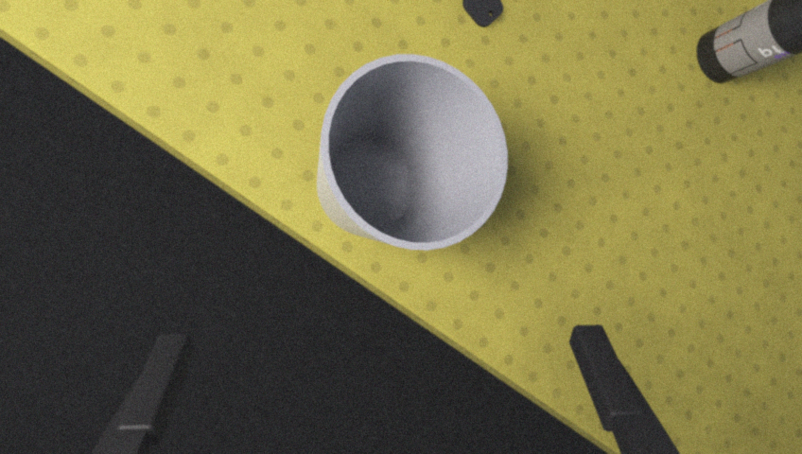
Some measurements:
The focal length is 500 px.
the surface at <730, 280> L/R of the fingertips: right
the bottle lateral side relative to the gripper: right
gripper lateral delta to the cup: 0.016m right
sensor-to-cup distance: 0.287m
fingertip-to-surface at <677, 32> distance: 0.374m
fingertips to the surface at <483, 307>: 0.185m
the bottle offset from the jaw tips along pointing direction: 0.257m
